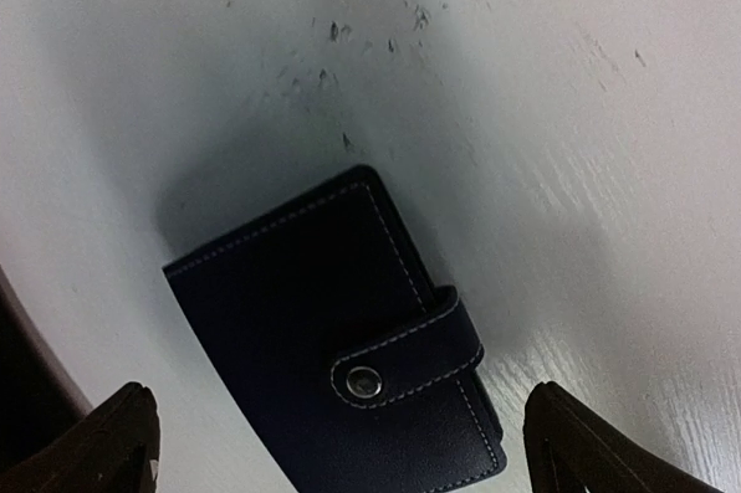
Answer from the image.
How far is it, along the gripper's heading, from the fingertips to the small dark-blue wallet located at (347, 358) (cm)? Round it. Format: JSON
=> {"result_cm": 2}
